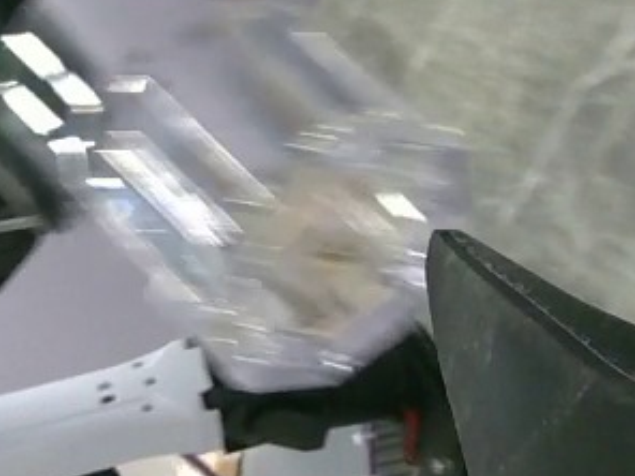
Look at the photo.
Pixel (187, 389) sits 21.9 inches from the camera.
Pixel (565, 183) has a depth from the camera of 17.6 inches.
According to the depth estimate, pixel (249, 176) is 6.6 inches from the camera.
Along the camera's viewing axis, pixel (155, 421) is 21.4 inches out.
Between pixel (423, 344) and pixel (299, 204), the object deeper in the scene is pixel (423, 344).
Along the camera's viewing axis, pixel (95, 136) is 7.2 inches out.
